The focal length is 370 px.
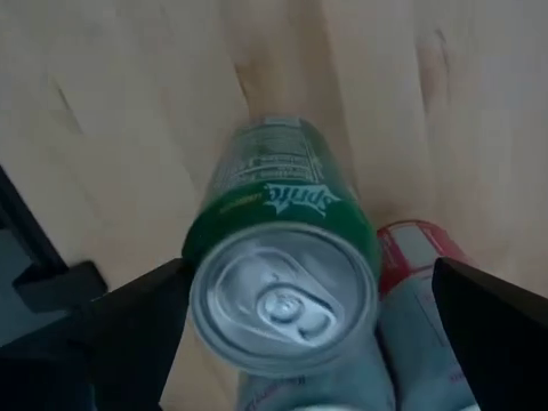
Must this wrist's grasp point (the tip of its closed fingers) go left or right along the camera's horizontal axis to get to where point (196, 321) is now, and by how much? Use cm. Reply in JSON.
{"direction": "left", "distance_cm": 3.2}

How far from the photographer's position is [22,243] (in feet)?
0.78

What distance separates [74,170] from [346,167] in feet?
0.53

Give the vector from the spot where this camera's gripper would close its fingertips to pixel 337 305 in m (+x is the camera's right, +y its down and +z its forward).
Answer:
(0.008, 0.009, -0.003)

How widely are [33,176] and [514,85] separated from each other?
0.28 meters

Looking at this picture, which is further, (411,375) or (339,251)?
(411,375)

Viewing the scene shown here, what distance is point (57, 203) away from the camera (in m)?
0.23

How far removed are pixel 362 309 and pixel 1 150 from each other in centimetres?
21.9

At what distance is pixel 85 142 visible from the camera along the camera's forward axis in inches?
8.28

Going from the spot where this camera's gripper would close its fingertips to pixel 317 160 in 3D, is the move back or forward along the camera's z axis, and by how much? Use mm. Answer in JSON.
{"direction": "forward", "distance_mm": 32}

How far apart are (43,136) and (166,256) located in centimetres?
10.1

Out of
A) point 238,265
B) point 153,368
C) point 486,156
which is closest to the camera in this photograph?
point 153,368

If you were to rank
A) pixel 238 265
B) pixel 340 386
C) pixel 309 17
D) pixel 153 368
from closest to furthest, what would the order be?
pixel 153 368
pixel 238 265
pixel 340 386
pixel 309 17

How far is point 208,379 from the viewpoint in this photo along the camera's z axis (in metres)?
0.30

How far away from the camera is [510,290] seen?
0.264 ft

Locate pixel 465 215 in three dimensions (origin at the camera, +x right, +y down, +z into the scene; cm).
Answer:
(12.1, 0.6, 23.5)

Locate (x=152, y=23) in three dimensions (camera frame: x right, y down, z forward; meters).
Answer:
(-0.061, -0.091, 0.185)

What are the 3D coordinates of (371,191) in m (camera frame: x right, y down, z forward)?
(0.059, -0.009, 0.227)

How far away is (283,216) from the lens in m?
0.10

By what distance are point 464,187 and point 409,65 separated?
83mm

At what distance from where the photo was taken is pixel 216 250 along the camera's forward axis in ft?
0.33

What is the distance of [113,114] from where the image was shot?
20.4cm

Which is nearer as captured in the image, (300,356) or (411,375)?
(300,356)

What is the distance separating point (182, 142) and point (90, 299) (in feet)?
0.43

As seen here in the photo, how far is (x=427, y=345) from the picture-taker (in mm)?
150

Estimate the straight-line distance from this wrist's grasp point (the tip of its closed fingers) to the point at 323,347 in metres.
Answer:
0.02

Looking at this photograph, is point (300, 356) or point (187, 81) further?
point (187, 81)
